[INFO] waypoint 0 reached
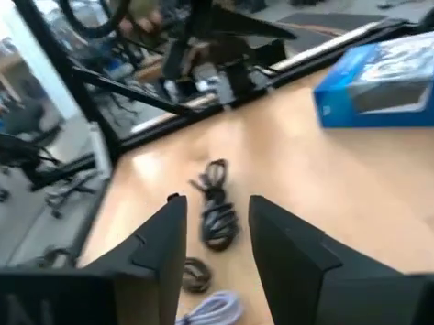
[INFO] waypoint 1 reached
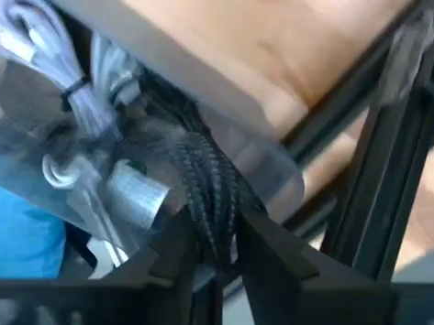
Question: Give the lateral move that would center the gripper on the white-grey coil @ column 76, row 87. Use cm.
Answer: Left: 8 cm

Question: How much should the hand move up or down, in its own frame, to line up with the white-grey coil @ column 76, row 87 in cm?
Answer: Up: 4 cm

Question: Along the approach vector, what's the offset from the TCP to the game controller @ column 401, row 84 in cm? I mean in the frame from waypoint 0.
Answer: 29 cm

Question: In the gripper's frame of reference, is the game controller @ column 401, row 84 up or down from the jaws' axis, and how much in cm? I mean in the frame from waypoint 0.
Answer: Up: 2 cm

